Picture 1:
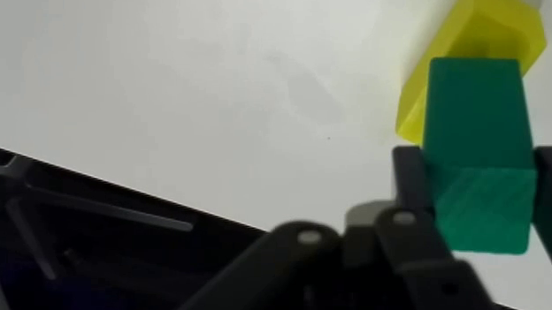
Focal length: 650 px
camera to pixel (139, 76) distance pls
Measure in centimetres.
28.9

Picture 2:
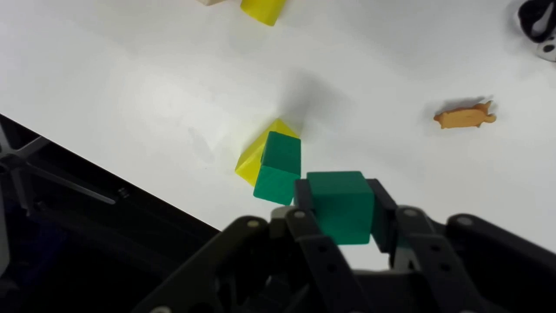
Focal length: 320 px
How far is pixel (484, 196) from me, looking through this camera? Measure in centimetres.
33.3

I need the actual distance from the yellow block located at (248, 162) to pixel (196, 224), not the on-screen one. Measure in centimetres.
110.4

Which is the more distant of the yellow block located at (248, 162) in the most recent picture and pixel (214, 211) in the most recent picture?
pixel (214, 211) in the most recent picture

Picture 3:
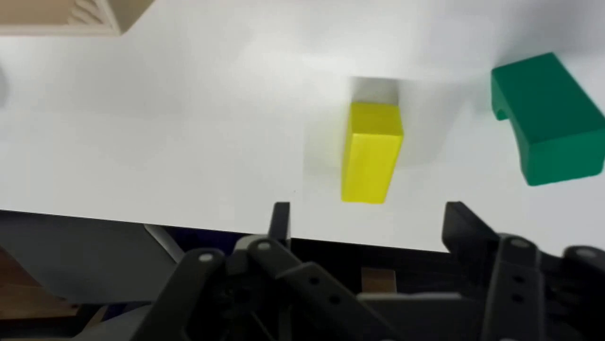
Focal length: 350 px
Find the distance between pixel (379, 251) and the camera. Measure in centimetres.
165.2

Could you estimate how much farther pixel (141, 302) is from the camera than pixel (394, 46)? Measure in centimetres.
87.2

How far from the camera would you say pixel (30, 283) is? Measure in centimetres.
157.2

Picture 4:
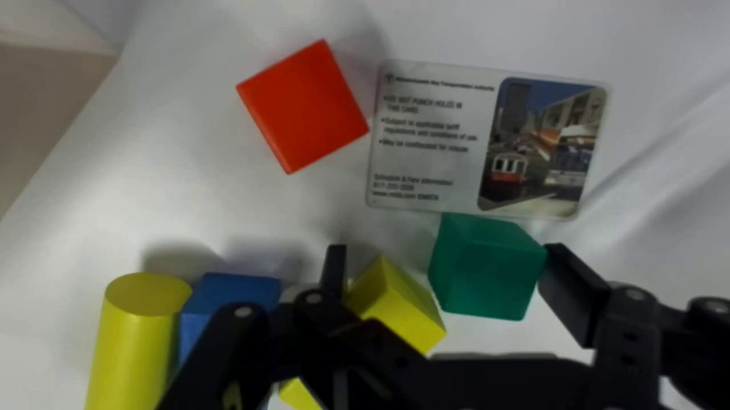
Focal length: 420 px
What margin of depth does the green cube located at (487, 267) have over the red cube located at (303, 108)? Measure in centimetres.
2.2

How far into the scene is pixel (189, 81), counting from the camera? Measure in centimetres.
14.1

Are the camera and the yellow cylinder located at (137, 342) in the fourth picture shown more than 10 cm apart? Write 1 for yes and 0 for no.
1

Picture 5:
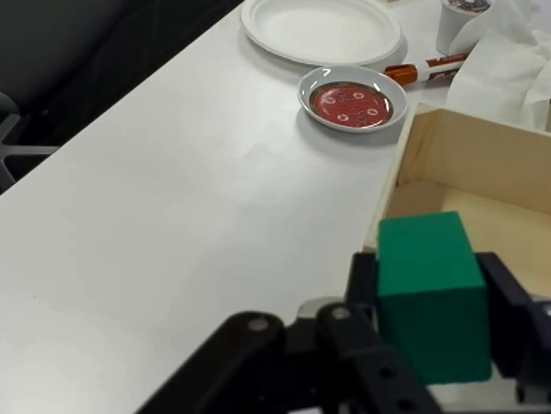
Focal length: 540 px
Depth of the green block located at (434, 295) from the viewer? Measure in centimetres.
14.0

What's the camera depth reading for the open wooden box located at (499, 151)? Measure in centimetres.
33.4

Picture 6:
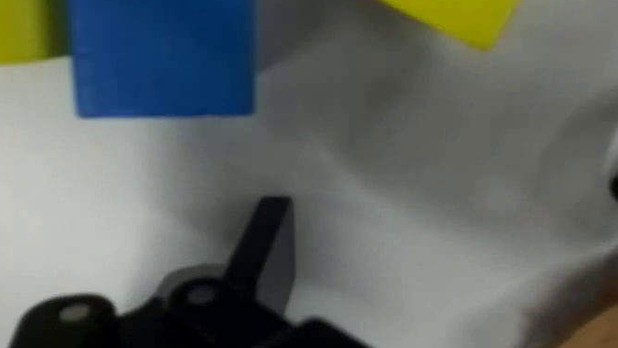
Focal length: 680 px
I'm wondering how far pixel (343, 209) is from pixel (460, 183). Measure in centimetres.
2.8

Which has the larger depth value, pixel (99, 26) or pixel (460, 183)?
pixel (460, 183)

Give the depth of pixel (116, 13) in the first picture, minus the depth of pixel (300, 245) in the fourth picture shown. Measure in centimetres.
10.9

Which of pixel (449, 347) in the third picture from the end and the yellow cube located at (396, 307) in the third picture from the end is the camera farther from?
pixel (449, 347) in the third picture from the end

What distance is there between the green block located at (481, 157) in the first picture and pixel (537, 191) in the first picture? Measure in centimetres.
1.6

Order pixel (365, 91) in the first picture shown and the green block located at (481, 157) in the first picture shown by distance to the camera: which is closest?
green block located at (481, 157) in the first picture shown

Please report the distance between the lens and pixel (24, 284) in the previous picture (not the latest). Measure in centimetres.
30.0

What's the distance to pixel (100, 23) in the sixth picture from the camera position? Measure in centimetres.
10.9

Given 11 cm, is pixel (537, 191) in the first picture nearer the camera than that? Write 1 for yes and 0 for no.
0

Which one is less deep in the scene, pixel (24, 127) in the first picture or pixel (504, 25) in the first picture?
pixel (504, 25) in the first picture

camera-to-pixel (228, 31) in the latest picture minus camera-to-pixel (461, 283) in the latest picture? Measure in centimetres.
-5.7

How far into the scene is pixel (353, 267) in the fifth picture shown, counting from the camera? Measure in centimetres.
15.1

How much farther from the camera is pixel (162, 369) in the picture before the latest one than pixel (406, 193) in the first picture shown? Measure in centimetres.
13.2

